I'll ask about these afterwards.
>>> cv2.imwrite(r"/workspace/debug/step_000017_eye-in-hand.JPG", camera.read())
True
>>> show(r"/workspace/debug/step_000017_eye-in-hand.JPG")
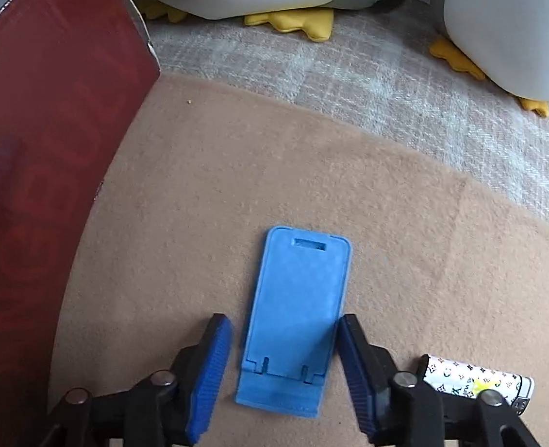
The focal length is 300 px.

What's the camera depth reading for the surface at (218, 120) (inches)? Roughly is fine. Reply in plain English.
Approximately 6 inches.
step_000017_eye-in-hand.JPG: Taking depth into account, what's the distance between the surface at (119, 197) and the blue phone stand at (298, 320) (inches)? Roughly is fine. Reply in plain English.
My estimate is 4 inches.
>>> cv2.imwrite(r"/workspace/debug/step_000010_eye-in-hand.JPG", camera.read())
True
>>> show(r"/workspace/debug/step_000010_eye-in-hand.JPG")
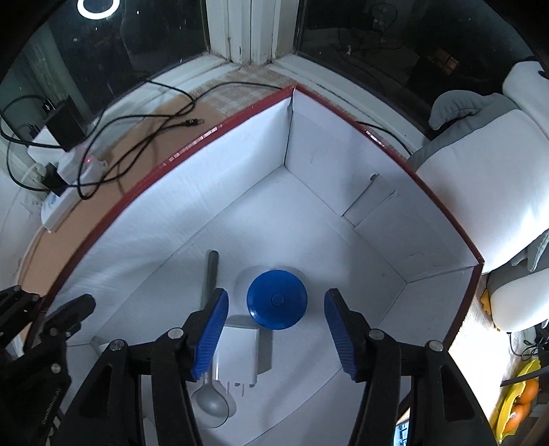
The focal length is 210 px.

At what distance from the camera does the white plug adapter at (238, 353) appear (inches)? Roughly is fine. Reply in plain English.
It's roughly 6 inches from the lens.
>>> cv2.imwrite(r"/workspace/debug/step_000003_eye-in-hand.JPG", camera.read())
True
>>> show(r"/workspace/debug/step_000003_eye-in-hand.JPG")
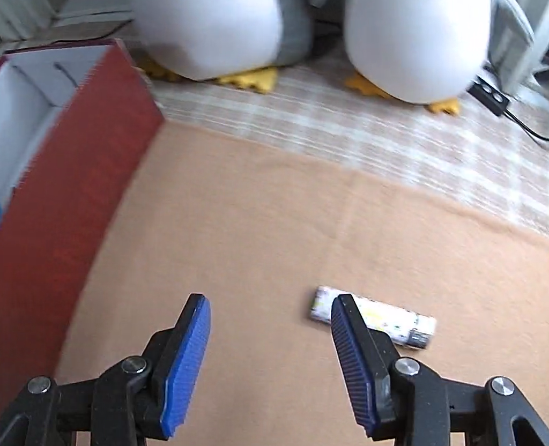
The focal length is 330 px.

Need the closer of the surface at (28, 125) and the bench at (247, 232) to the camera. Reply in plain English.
The bench at (247, 232) is closest.
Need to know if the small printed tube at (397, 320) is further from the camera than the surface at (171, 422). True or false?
True.
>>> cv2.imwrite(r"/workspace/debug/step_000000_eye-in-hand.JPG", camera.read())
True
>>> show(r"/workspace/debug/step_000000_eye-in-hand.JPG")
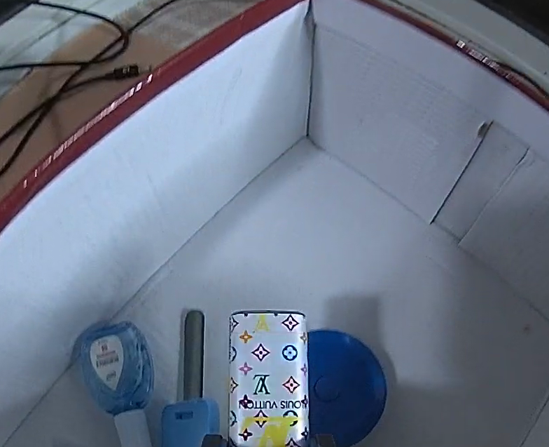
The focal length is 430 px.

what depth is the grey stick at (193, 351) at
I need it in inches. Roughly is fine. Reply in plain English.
The grey stick at (193, 351) sits about 7 inches away.
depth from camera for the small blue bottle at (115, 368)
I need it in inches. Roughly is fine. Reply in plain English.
Roughly 6 inches from the viewpoint.
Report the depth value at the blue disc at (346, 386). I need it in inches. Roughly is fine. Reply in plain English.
Close to 6 inches.
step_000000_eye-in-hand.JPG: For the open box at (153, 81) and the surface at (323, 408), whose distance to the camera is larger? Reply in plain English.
It's the surface at (323, 408).
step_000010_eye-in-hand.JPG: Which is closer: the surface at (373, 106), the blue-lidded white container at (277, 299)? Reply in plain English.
Should be the blue-lidded white container at (277, 299).
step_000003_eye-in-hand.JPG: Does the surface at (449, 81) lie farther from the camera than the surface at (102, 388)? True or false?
True.
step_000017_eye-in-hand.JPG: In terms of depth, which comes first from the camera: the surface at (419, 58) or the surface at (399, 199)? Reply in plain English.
Going with the surface at (399, 199).
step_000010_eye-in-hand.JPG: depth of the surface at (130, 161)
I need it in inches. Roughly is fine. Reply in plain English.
Looks like 8 inches.
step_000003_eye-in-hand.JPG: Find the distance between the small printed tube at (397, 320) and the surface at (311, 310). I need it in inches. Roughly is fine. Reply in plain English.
That's roughly 2 inches.
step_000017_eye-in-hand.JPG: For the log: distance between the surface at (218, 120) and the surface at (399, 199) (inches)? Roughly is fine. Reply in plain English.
Estimated: 4 inches.
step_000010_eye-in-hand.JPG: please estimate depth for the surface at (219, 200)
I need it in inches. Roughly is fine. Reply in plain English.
Roughly 7 inches.
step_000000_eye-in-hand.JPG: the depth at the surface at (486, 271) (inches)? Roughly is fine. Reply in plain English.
It's 8 inches away.
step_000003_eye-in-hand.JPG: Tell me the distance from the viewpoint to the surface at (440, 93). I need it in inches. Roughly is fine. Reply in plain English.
About 9 inches.
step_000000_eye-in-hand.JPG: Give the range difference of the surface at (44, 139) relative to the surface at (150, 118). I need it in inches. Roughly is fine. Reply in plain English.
5 inches, approximately.
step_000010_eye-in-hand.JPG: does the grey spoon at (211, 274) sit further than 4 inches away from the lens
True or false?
True.
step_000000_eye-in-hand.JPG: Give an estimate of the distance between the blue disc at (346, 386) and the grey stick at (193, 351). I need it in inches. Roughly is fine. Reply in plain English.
It comes to 3 inches.
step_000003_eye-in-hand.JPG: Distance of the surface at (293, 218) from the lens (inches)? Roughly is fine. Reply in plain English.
9 inches or so.
